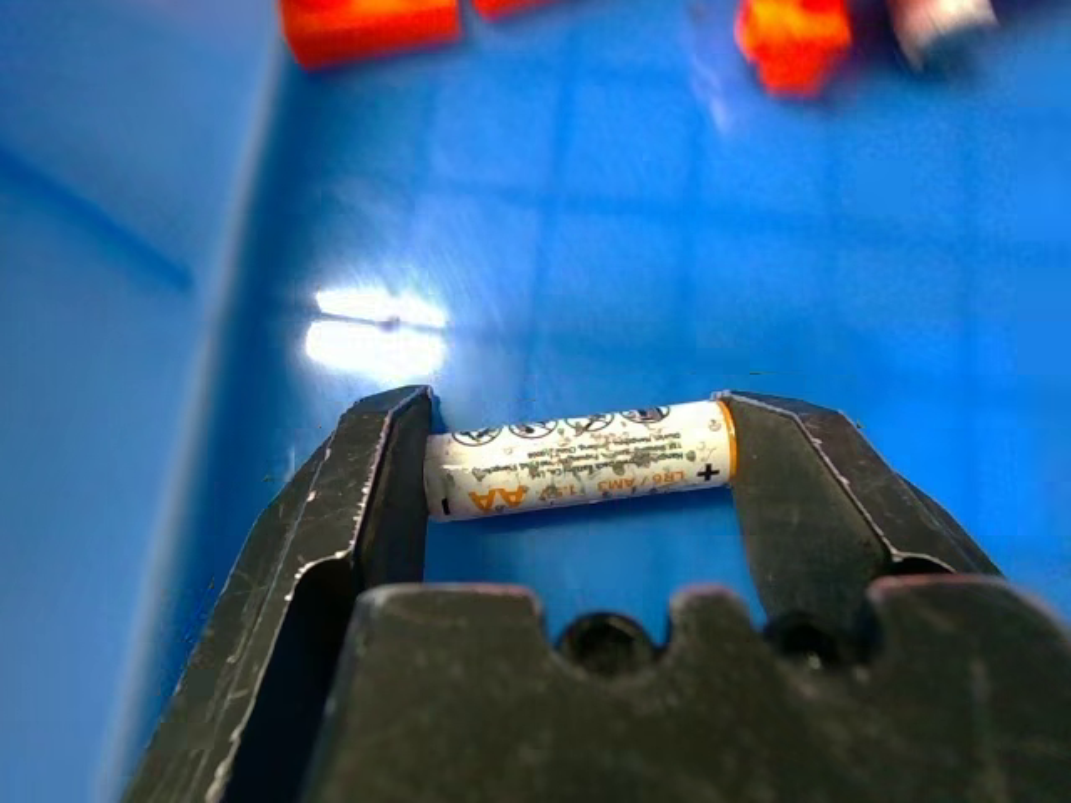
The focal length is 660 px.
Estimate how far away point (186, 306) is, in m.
0.11
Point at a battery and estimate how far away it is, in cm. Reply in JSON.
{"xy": [653, 450], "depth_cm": 10.0}
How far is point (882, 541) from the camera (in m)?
0.07
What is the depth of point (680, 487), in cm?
10.3
